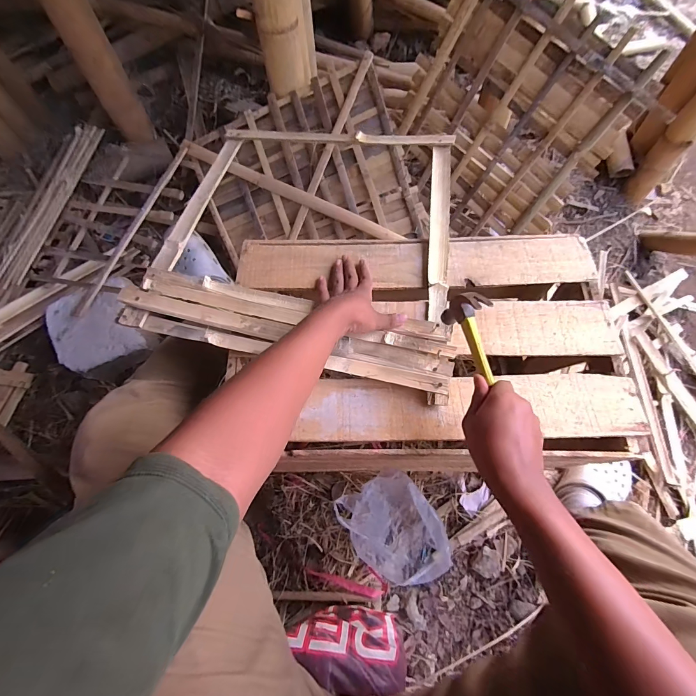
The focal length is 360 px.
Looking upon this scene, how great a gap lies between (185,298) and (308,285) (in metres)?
0.195

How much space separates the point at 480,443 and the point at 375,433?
0.493 ft

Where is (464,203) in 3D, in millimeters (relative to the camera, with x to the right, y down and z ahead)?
(328, -407, 1002)

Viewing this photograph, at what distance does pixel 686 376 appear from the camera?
34.20 inches

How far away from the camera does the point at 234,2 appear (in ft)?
3.810

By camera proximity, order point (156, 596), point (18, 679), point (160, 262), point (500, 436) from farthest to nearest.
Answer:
point (160, 262), point (500, 436), point (156, 596), point (18, 679)

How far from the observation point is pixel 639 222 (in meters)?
1.067

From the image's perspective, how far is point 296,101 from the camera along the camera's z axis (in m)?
0.881

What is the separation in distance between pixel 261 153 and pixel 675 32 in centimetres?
190.0

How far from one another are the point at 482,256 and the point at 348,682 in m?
0.643

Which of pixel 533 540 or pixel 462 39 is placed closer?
pixel 533 540

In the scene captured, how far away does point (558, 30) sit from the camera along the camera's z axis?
739 millimetres

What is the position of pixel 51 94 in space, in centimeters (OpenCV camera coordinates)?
(-110.6, -94.7, 132.7)

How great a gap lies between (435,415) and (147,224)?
3.273 ft

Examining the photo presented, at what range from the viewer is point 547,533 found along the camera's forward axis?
0.308 m

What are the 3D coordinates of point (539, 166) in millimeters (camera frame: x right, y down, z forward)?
(468, -444, 867)

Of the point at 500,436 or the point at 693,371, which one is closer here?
the point at 500,436

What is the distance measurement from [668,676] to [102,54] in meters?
1.448

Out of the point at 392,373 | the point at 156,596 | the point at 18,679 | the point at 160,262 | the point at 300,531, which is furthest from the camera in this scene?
the point at 300,531

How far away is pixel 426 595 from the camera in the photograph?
699 millimetres

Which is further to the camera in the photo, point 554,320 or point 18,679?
point 554,320

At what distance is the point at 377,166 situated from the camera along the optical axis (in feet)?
2.878

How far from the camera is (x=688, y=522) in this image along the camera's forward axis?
0.743 m
